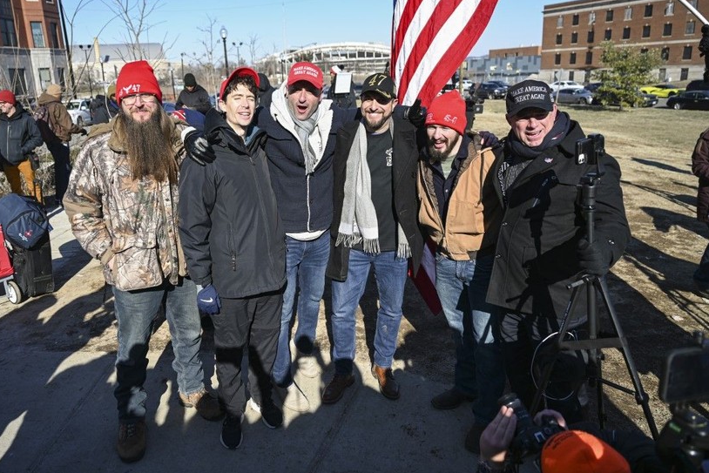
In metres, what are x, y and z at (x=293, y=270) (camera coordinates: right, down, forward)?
(-0.41, 0.23, 3.44)

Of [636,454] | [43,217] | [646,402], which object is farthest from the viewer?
[43,217]

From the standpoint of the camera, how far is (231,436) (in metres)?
3.03

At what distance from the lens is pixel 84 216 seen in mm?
2857

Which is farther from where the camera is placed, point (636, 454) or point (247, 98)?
point (247, 98)

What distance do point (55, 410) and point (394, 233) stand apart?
2.52m

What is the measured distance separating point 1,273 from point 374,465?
409 centimetres

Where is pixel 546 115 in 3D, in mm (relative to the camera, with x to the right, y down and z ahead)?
(927, -585, 2457)

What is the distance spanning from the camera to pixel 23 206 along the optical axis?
5.05m

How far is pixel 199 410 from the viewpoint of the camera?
334 centimetres

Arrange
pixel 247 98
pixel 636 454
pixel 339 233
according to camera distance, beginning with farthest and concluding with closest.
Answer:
1. pixel 339 233
2. pixel 247 98
3. pixel 636 454

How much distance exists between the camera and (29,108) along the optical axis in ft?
33.0

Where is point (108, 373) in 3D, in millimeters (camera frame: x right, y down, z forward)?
(-1836, 1020, 3792)

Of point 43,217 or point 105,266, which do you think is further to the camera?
point 43,217

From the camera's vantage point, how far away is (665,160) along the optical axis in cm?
1265

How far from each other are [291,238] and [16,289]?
10.9ft

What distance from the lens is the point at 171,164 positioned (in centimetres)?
293

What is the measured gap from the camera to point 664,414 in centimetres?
322

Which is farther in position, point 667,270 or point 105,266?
point 667,270

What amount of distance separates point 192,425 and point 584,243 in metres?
2.61

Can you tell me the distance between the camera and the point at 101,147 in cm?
281

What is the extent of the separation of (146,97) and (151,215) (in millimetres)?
668

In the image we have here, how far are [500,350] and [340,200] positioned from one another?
1.37 metres
